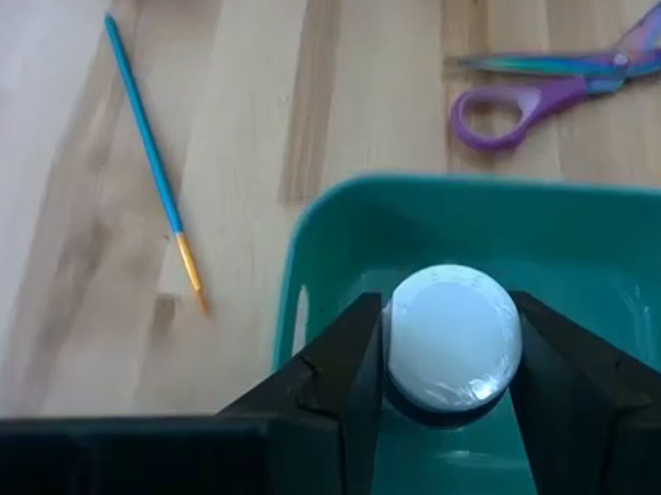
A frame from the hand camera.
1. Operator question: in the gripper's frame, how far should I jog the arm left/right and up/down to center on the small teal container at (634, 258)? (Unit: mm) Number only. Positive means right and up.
84, -25
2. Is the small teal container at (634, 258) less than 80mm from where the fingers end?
No
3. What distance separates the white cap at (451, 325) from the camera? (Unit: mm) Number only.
89
